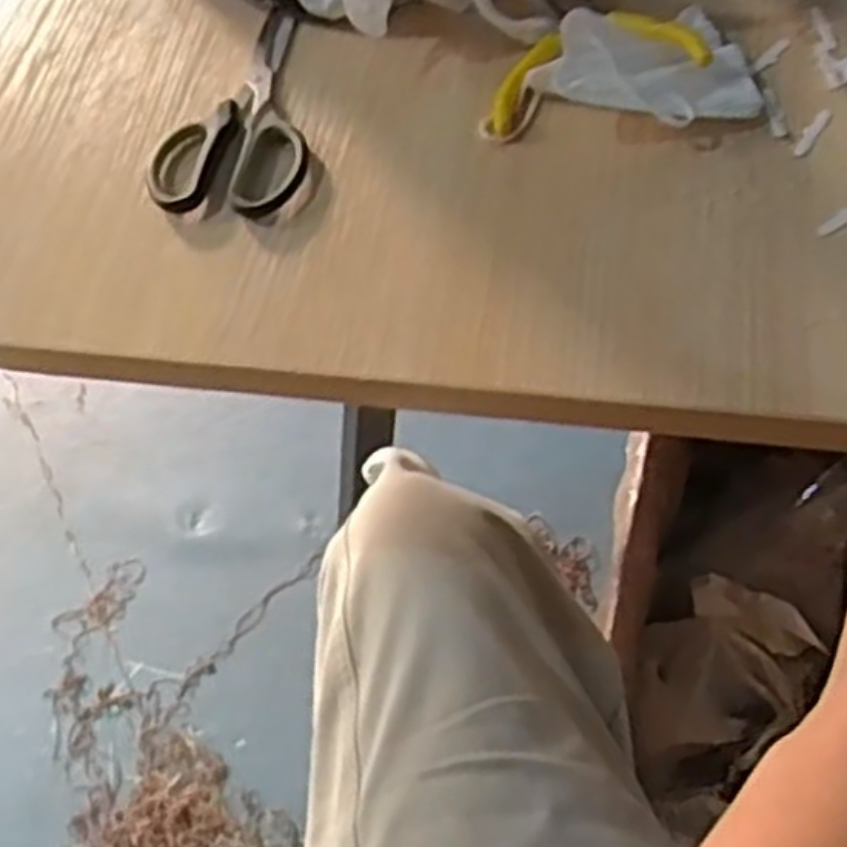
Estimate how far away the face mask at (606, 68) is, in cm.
50.7
